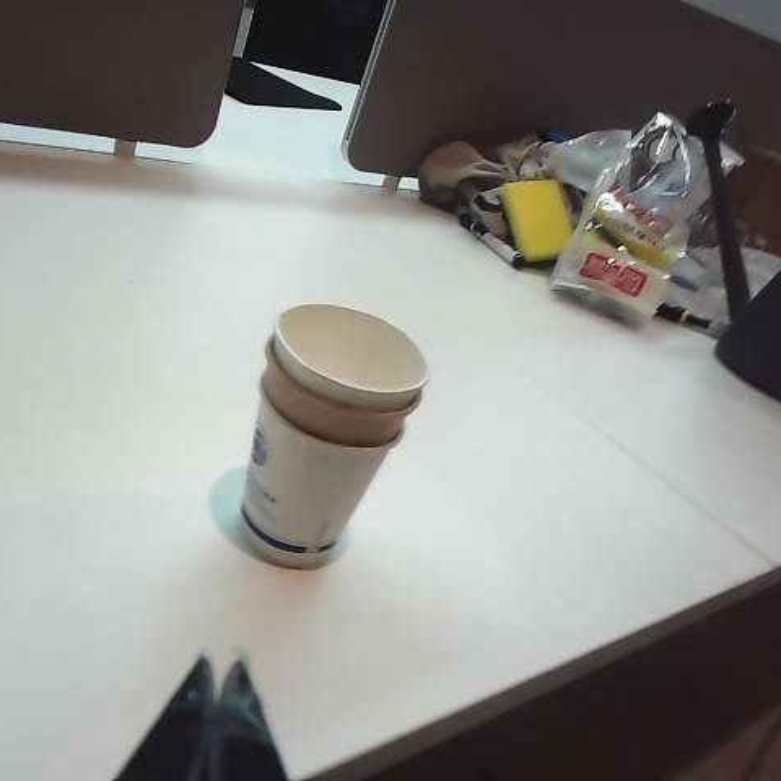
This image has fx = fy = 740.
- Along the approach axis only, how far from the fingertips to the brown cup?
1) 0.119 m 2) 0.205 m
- 2
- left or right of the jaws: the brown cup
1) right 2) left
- 1
